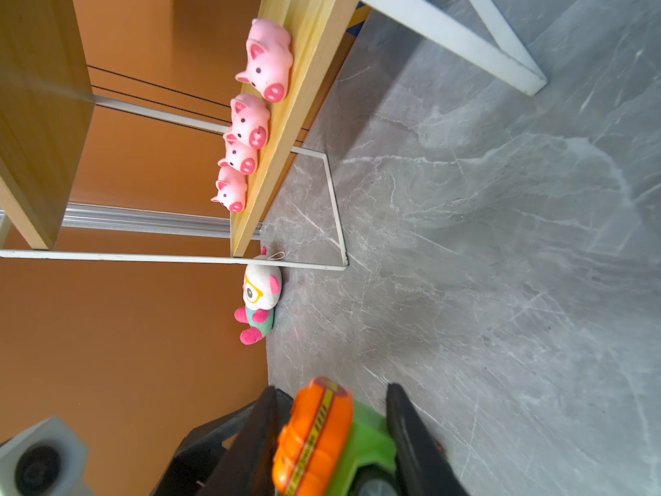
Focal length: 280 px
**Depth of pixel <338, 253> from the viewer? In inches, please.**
17.1 in

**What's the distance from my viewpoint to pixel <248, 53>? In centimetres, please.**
16.4 cm

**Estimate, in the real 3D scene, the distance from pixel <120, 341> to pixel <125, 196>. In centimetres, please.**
33.0 cm

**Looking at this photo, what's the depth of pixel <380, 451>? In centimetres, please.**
8.0 cm

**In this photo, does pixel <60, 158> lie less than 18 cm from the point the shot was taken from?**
No

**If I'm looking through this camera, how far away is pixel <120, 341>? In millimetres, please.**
662 mm

